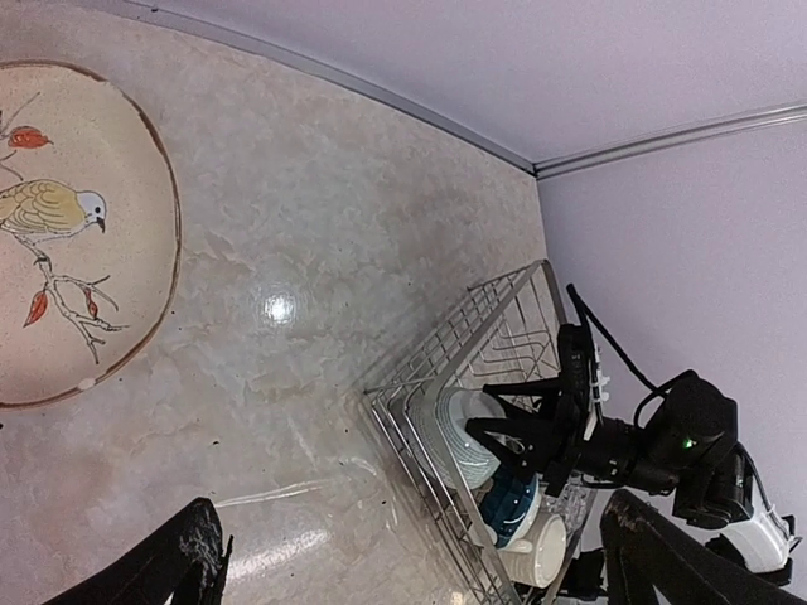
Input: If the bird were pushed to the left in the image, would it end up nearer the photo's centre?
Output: no
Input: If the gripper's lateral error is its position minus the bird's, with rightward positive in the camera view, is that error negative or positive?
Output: positive
